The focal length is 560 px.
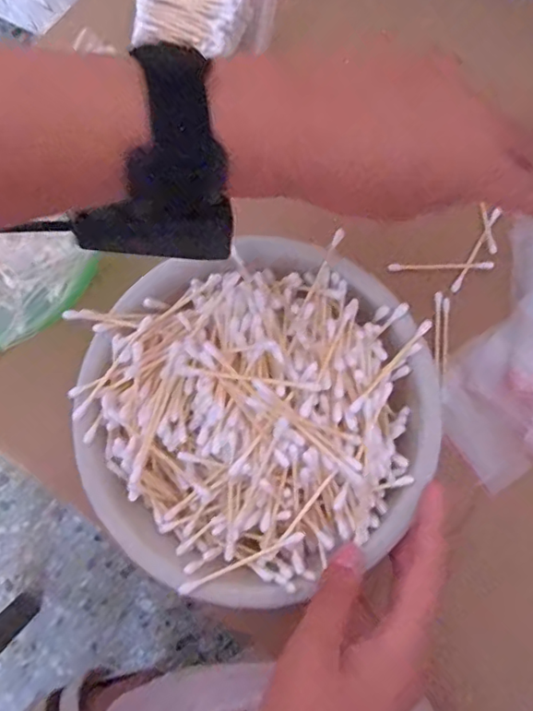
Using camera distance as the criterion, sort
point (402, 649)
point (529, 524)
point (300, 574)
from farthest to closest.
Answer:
point (529, 524), point (300, 574), point (402, 649)

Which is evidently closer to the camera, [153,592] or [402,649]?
[402,649]

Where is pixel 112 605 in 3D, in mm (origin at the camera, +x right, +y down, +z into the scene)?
(-212, 345, 777)

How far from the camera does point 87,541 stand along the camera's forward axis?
31.09 inches

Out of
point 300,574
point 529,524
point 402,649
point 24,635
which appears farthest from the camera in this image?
point 24,635

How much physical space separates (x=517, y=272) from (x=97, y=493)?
297 mm

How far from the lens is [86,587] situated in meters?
0.780

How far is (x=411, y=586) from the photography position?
10.16 inches

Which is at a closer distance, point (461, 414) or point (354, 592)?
point (354, 592)

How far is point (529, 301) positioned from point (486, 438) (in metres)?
0.095

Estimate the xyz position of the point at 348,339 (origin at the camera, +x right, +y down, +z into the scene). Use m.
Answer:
(0.043, -0.008, 0.295)

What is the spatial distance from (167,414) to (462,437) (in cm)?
19.0

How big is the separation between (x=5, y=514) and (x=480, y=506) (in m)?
0.686

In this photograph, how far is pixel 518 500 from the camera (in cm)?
34.2

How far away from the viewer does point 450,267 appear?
377 millimetres

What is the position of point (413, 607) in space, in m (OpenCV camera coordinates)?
(0.067, 0.115, 0.254)

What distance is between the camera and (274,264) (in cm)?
32.0

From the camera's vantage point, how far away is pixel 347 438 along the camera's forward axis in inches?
11.31

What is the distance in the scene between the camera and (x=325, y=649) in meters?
0.252

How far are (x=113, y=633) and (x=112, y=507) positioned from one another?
1.825 ft

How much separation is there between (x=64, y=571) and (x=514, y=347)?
0.683 metres

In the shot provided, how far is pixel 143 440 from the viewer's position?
0.951 ft

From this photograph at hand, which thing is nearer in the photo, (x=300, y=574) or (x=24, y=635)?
(x=300, y=574)
